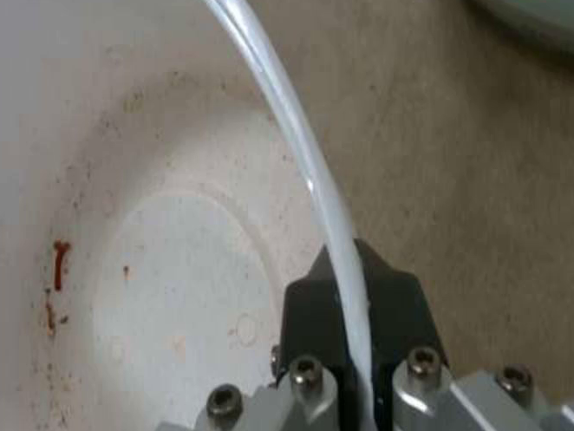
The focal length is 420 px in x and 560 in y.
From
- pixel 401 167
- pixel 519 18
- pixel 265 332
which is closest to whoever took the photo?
pixel 265 332

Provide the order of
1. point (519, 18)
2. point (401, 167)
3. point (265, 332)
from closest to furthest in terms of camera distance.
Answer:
1. point (265, 332)
2. point (519, 18)
3. point (401, 167)

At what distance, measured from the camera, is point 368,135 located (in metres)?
0.773

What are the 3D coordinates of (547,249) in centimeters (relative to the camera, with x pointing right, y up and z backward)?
(38.8, -3.8, -60.9)

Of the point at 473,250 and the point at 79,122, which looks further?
the point at 473,250

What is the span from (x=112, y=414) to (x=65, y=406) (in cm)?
3.2

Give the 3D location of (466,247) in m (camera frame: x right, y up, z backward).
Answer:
(0.291, -0.039, -0.670)

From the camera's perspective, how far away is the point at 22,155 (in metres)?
0.245

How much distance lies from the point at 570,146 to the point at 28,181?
66.5 centimetres

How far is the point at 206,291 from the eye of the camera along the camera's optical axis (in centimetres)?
23.6

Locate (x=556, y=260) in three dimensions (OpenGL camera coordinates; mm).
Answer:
(398, -50, -602)

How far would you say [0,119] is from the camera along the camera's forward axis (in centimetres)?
23.1

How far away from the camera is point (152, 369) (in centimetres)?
25.2

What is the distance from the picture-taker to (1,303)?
0.848 ft

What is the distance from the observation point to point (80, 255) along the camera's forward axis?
0.878 feet

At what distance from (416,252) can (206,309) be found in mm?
545

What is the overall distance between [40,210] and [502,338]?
0.628 m

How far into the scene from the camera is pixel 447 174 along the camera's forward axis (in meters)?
0.691

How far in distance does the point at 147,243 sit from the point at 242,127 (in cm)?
8.3

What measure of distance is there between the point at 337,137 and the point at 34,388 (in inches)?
24.76

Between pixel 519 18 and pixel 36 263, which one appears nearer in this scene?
pixel 36 263

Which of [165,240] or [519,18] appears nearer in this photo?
[165,240]

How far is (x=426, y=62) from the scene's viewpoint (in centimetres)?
72.0
